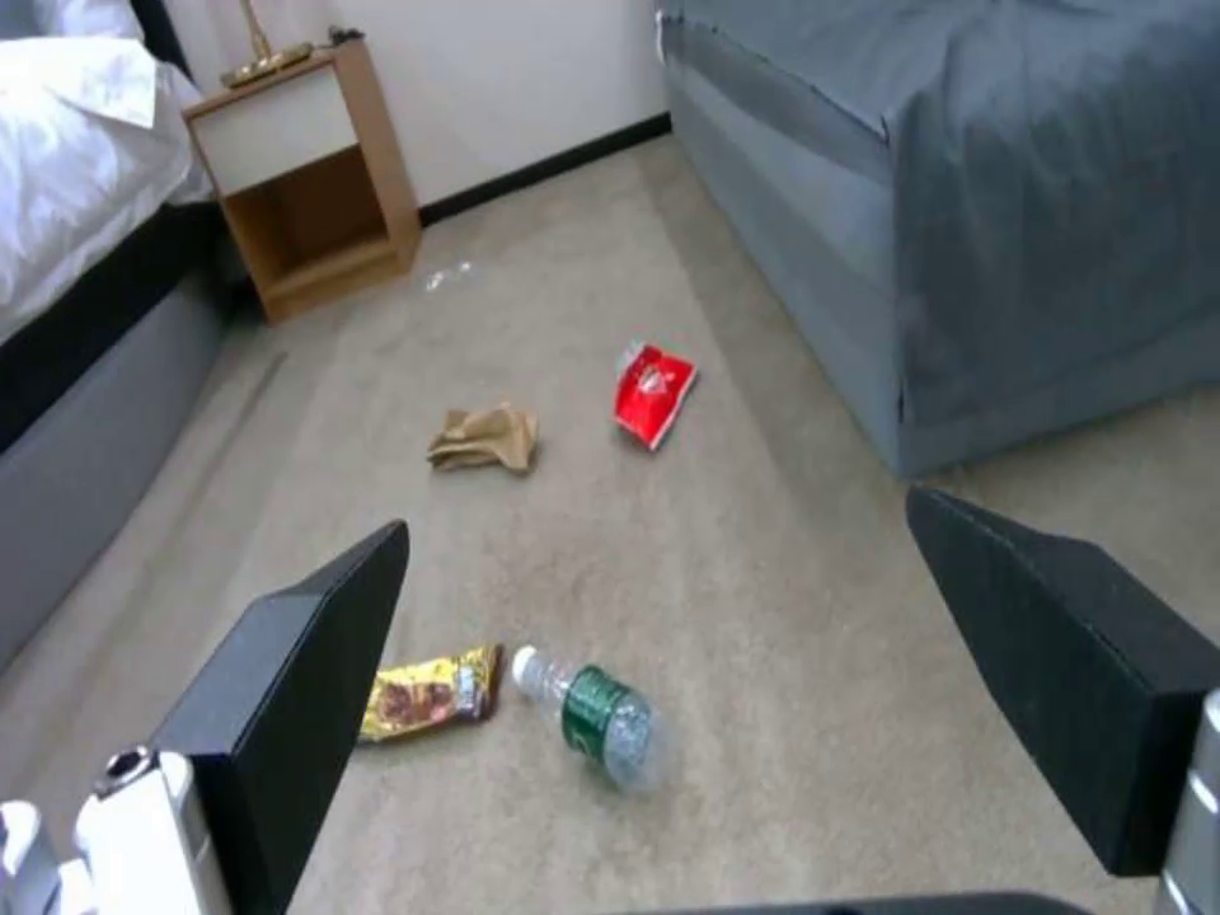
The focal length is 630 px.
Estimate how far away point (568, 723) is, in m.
0.544
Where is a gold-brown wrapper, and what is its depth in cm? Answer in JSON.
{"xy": [417, 697], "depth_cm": 66.2}
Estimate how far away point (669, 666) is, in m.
0.621
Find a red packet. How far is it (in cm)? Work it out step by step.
Location: (655, 379)
Opposite edges: (618, 381), (678, 410)
Size in the image = sqrt((678 - 618)^2 + (410 - 381)^2) = 67 px
Real size: about 9.0 cm
Depth = focal length * real size / size in the image = 630 * 9.0 / 67 = 84.6 cm
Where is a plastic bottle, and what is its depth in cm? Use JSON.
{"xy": [608, 722], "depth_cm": 51.7}
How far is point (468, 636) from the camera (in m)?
0.722
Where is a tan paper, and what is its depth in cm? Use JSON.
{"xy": [502, 433], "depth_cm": 91.8}
